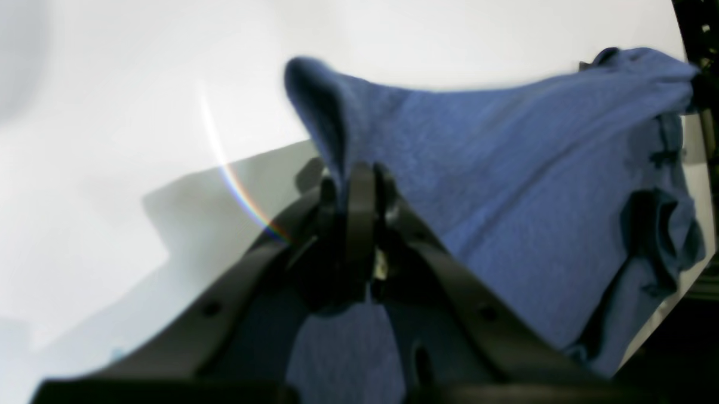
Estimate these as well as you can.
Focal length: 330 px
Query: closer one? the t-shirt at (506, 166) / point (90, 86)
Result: point (90, 86)
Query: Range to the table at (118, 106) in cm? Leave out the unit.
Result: 15.1
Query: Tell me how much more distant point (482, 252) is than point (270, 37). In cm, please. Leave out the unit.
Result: 3.1
